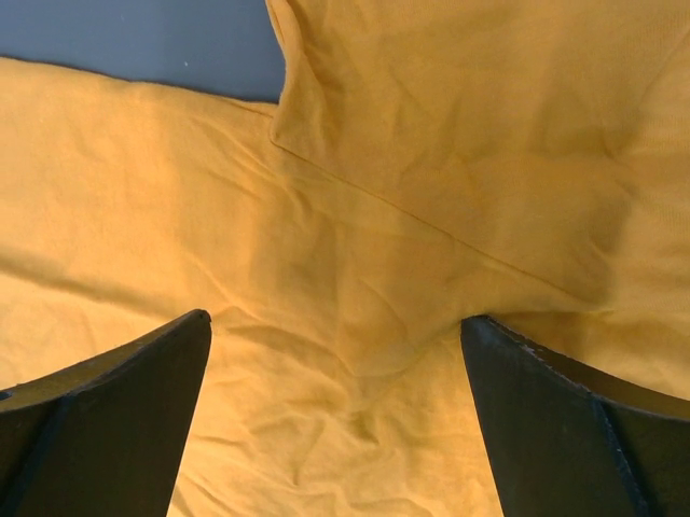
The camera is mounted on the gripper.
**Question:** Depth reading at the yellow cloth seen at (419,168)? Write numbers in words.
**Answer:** One hundred thirty-three millimetres

